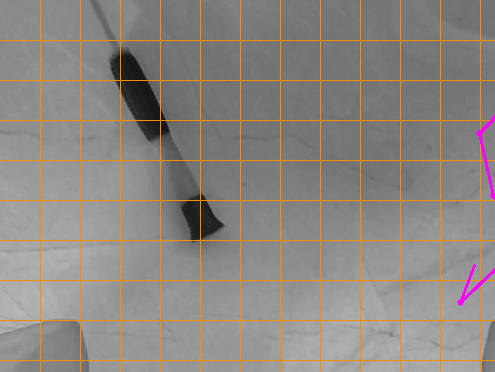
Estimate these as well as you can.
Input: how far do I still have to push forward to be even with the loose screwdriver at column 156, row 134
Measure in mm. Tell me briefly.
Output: 142 mm in the pointing direction.
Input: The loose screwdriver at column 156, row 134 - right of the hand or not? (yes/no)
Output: No
